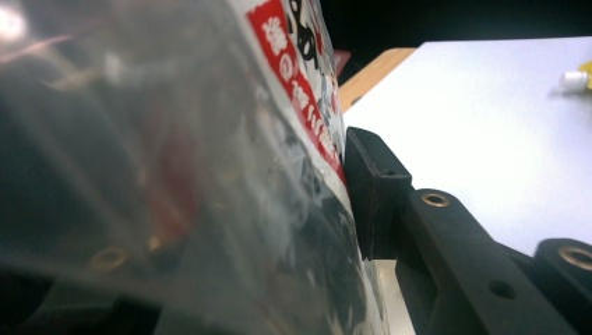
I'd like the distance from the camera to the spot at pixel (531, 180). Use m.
0.297
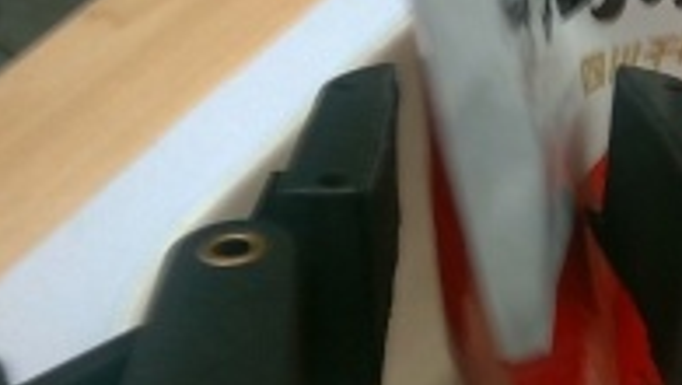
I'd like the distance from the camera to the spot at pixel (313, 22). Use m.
0.268
